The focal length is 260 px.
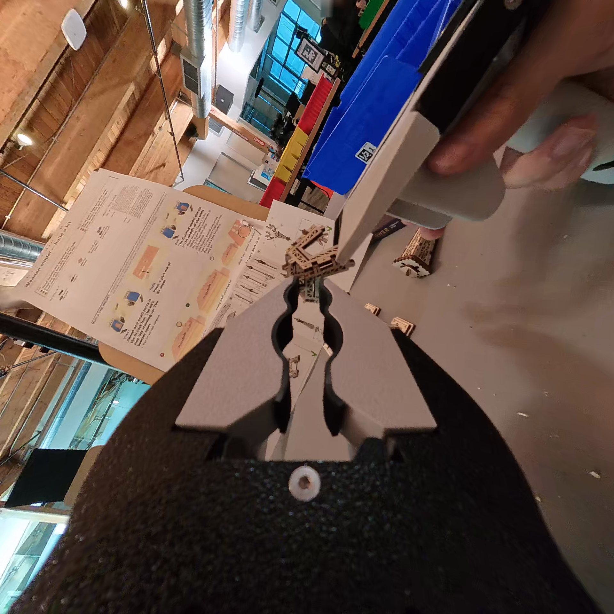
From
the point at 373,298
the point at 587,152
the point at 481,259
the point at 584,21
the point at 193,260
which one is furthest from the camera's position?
the point at 193,260

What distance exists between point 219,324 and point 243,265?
104mm

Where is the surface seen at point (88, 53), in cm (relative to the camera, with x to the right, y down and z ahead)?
(-270.5, -314.1, 319.2)

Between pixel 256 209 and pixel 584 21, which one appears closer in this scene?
pixel 584 21

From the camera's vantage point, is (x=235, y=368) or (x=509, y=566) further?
(x=235, y=368)

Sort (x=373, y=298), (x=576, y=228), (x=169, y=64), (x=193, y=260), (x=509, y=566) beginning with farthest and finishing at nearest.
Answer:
1. (x=169, y=64)
2. (x=193, y=260)
3. (x=373, y=298)
4. (x=576, y=228)
5. (x=509, y=566)

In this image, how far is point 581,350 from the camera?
0.122 meters

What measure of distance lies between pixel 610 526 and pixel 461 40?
17.9 centimetres

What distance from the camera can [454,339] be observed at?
184mm

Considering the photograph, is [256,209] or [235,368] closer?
[235,368]

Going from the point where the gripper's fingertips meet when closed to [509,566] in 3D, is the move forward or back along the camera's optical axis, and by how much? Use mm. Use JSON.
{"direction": "back", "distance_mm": 112}

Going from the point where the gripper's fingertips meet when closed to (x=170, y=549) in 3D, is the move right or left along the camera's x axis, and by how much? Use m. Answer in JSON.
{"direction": "left", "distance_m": 0.022}

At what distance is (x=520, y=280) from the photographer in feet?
0.528

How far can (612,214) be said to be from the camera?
0.440 ft

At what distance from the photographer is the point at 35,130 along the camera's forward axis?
300.1cm

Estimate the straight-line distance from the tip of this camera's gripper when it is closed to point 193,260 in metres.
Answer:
0.343

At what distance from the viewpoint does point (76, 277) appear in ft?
1.484

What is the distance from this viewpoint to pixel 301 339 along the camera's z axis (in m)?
0.363

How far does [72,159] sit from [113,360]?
4.586 meters

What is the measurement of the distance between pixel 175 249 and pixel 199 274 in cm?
6.6

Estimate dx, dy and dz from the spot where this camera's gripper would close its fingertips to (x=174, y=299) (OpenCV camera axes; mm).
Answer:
(-216, 2, 267)

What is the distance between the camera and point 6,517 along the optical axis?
14.152 ft

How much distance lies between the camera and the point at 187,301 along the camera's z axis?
1.367 feet

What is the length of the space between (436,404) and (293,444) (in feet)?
0.957

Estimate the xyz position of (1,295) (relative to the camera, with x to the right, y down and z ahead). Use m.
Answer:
(-3.414, -0.123, 2.875)

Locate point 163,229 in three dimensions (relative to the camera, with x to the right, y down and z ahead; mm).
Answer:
(-250, -135, 447)
